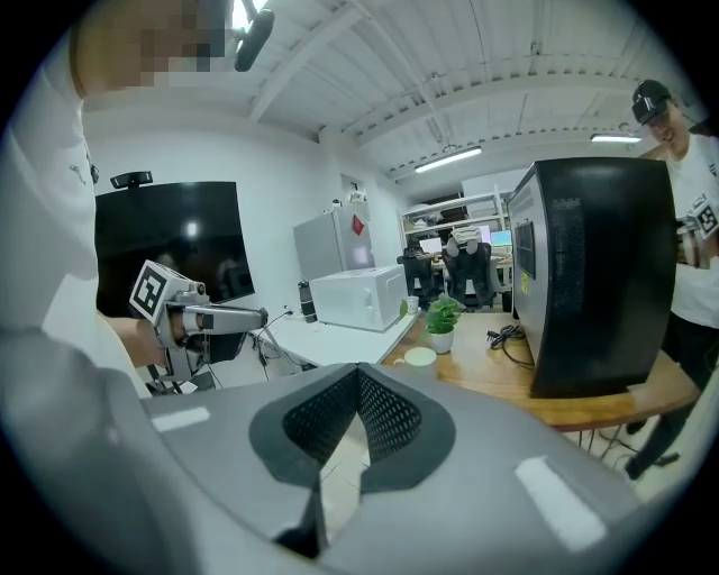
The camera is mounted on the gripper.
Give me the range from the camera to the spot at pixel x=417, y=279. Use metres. 2.442 m
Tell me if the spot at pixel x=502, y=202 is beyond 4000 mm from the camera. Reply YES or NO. NO
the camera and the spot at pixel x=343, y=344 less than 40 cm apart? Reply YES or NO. NO
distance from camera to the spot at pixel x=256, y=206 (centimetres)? 126.0 cm
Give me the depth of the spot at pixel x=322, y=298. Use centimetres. 90.2 cm
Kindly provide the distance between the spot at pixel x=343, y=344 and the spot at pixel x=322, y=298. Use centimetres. 30.5 cm
